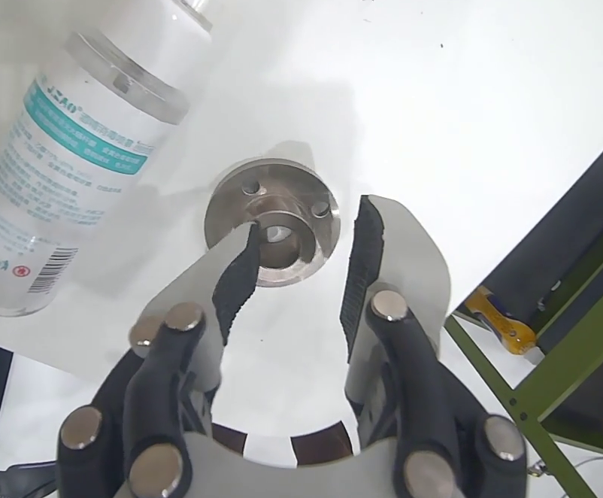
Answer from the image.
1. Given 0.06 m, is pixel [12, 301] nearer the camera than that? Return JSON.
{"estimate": false}
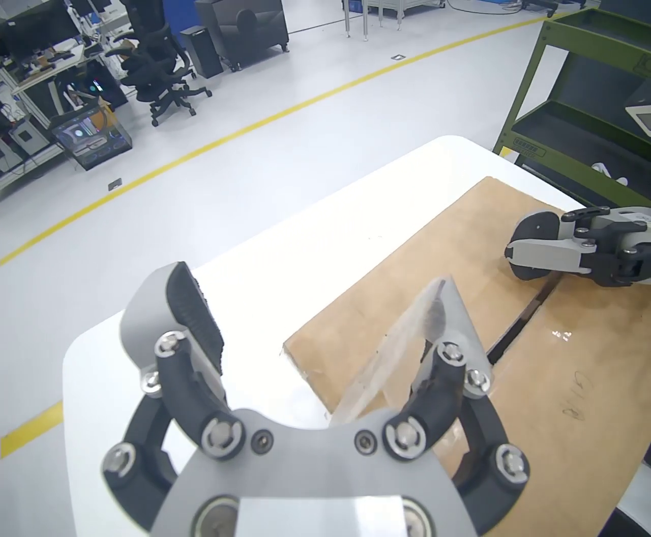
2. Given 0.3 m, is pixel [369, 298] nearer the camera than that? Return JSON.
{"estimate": true}
